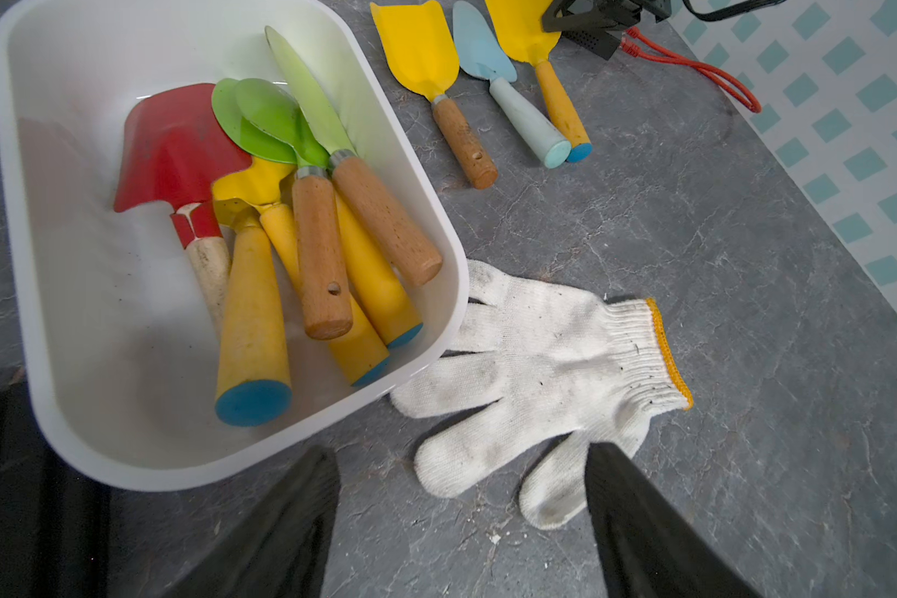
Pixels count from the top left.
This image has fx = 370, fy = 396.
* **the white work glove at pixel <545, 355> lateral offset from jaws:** right 60 mm
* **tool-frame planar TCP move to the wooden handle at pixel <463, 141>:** right 5 mm and up 36 mm
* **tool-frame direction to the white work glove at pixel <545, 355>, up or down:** down
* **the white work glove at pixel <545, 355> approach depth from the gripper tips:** 129 mm
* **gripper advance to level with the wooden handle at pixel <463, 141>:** 229 mm
